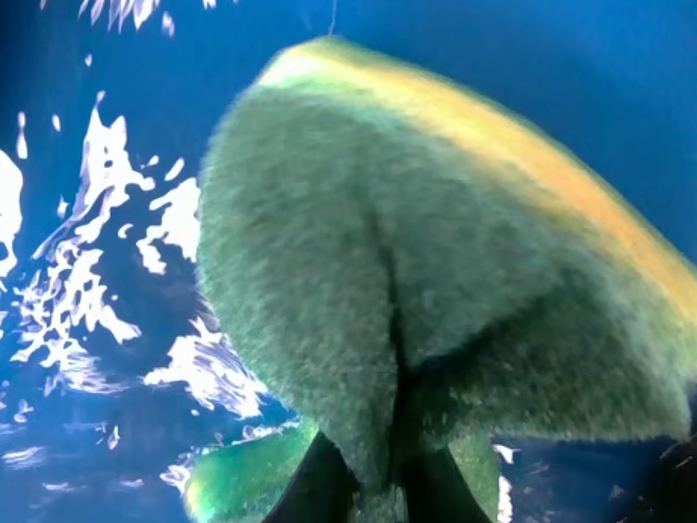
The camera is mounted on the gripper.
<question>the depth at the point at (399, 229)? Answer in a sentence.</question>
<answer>The camera sees the point at (399, 229) at a depth of 0.078 m.</answer>
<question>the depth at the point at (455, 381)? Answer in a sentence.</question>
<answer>The camera sees the point at (455, 381) at a depth of 0.083 m.</answer>
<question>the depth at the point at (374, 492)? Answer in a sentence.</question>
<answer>The camera sees the point at (374, 492) at a depth of 0.064 m.</answer>
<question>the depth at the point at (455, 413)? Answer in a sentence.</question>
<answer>The camera sees the point at (455, 413) at a depth of 0.081 m.</answer>
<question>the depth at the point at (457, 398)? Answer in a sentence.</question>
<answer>The camera sees the point at (457, 398) at a depth of 0.082 m.</answer>
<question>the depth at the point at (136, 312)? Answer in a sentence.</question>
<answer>The camera sees the point at (136, 312) at a depth of 0.107 m.</answer>
